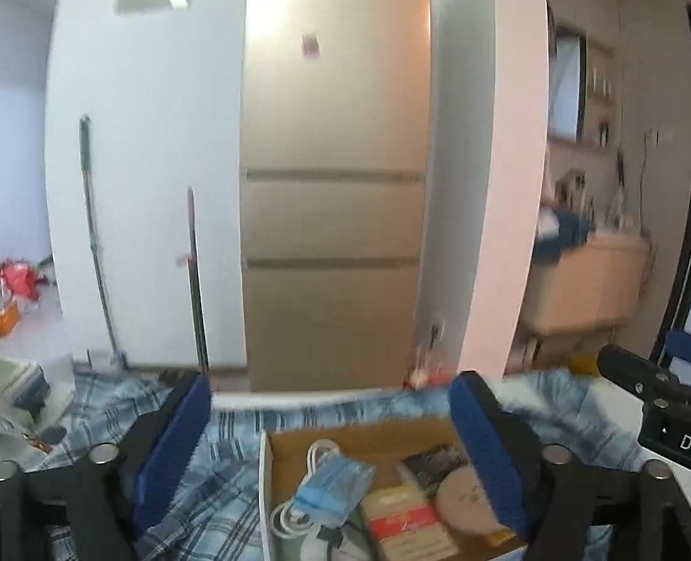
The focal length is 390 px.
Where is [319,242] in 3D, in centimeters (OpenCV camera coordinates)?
(-7.3, -10.7, 107.5)

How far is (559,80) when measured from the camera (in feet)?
5.426

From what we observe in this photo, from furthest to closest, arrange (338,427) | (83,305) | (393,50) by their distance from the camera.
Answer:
(83,305) → (393,50) → (338,427)

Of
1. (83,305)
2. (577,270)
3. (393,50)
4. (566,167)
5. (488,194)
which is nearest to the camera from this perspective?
(393,50)

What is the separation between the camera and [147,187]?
138.5 centimetres

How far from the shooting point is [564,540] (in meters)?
0.050

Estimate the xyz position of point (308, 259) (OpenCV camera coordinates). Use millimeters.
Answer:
(-105, -60, 1085)

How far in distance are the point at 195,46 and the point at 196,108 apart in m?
0.265

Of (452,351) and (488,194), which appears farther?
(452,351)

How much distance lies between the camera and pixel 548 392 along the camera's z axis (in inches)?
19.25

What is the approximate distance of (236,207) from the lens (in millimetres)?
1486

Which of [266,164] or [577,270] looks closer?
[266,164]

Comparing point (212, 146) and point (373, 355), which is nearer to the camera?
point (373, 355)

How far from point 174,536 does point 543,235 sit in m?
1.434

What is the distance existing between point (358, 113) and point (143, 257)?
1084 millimetres

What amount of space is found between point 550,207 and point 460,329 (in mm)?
592

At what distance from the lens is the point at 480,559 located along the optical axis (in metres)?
0.242

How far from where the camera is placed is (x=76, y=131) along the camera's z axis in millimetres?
1233

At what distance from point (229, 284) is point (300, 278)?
2.002ft

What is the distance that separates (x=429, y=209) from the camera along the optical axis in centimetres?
166.4

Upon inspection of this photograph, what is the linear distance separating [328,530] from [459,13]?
164.8 cm

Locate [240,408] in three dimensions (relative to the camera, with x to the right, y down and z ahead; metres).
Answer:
(-0.125, 0.155, 0.434)

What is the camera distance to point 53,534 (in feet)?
0.626
